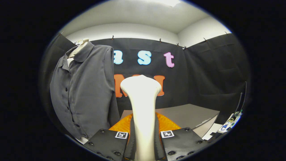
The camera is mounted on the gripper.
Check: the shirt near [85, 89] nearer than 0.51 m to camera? Yes
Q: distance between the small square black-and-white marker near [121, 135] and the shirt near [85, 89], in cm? 26 cm
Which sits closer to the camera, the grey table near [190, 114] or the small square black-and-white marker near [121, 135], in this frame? The small square black-and-white marker
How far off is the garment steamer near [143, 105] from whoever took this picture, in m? 0.12 m
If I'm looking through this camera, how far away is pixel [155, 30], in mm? 1815 mm
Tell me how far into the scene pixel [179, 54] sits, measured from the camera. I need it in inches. 47 in
